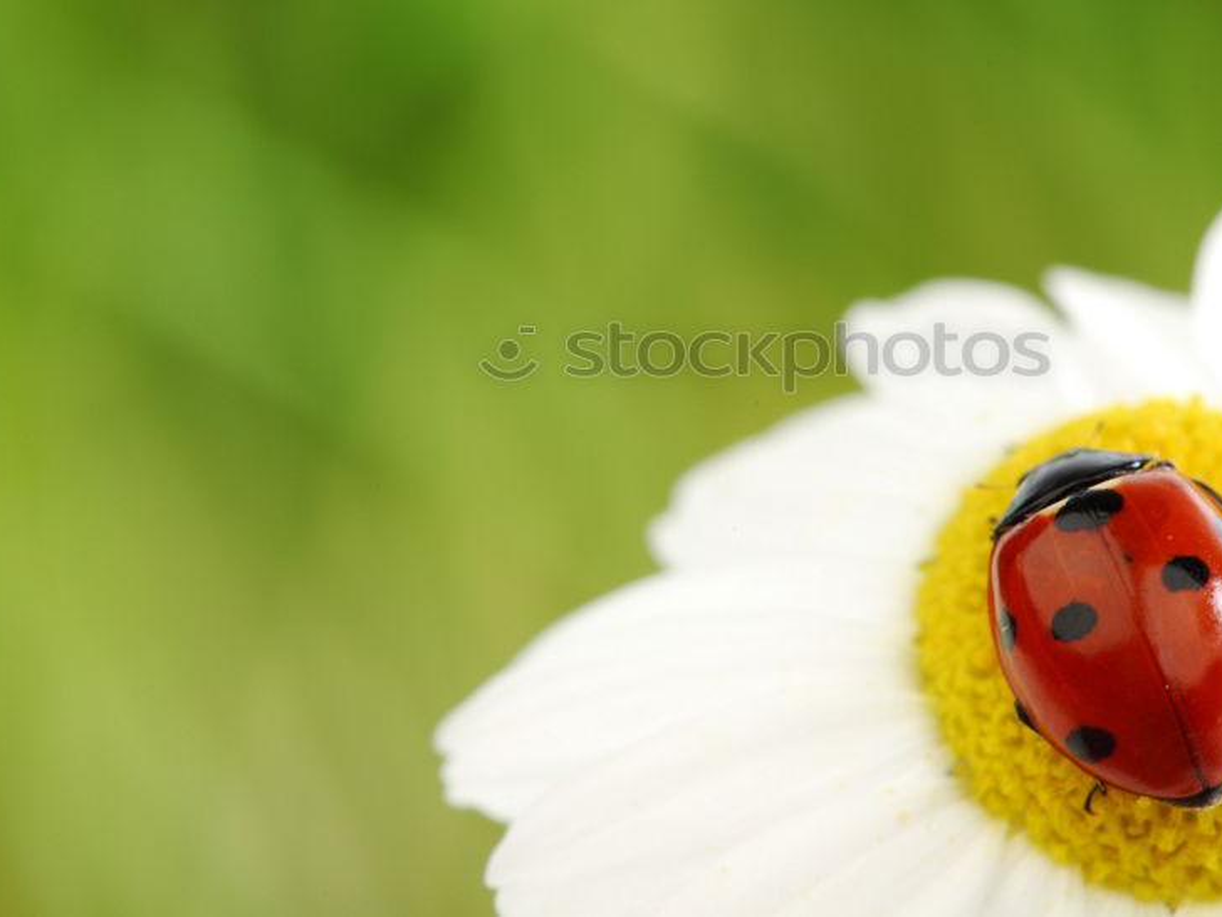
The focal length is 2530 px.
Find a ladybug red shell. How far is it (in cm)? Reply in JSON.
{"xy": [1135, 625], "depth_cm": 5.0}
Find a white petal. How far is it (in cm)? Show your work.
Pixel: (678, 667)
Edges: (440, 748), (910, 590)
Apparent span = √((910 − 440)² + (748 − 590)²) = 496 px
Actual span ≈ 1.1 cm
Depth = focal length × actual span / apparent span = 2530 × 1.1 / 496 = 5.6 cm
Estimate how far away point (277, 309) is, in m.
0.081
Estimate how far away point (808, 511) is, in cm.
6.2
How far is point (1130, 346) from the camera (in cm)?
6.3
